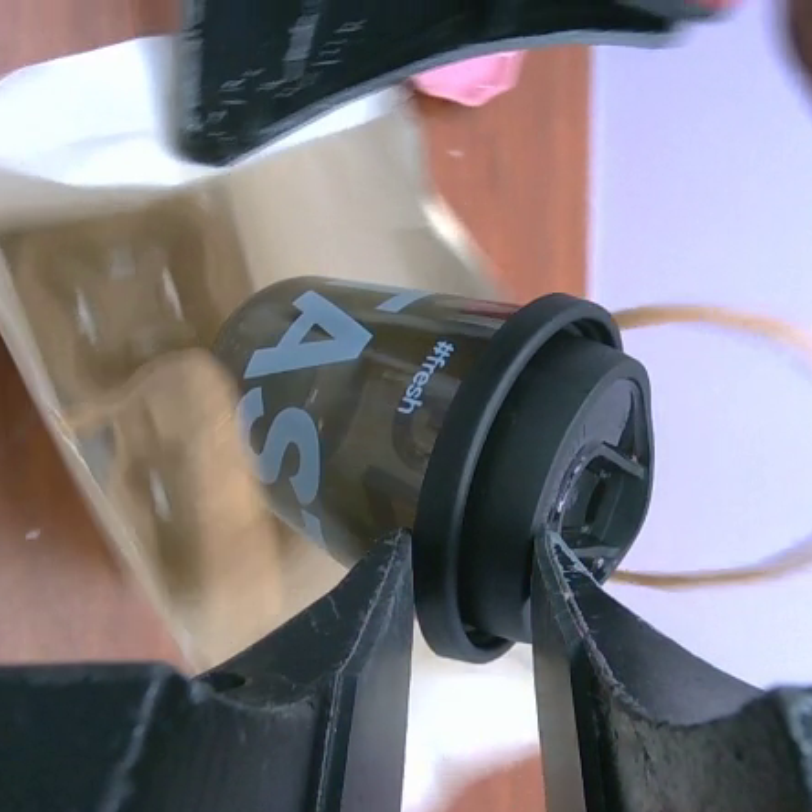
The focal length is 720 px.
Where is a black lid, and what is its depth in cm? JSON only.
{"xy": [544, 447], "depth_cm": 13.7}
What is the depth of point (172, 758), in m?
0.037
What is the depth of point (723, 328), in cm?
67.4
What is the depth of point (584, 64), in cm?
74.7
